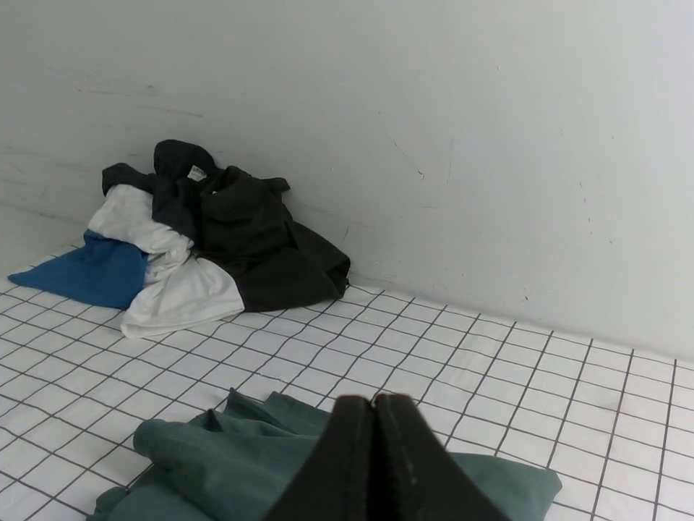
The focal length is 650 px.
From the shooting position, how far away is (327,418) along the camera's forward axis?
26.38 inches

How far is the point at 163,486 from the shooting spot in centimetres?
56.5

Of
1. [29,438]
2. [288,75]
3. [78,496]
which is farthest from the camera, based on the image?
[288,75]

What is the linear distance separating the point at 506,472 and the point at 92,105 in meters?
0.878

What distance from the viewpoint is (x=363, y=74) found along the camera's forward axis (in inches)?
32.75

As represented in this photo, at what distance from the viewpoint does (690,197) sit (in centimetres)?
71.2

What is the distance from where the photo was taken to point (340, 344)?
0.816 meters

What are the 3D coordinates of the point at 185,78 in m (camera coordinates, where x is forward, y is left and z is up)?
(0.967, 0.235, 0.265)

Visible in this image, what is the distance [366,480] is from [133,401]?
26.81 inches

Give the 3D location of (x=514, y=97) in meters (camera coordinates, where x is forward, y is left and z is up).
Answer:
(0.757, -0.192, 0.187)

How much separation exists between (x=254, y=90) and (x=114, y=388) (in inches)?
17.35

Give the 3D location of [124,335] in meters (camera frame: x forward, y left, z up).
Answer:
(0.839, 0.283, -0.096)

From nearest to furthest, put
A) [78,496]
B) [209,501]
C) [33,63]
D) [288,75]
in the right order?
[209,501]
[78,496]
[288,75]
[33,63]

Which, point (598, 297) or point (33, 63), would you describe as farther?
point (33, 63)

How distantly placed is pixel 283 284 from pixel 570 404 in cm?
39.5

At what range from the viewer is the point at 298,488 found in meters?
0.082

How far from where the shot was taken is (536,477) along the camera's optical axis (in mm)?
541

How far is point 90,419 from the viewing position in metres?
0.688

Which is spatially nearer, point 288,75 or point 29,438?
point 29,438

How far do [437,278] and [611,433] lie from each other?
0.320 m

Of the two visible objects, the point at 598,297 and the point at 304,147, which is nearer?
the point at 598,297

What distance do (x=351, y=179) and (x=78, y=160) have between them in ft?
1.761

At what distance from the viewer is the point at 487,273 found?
865mm
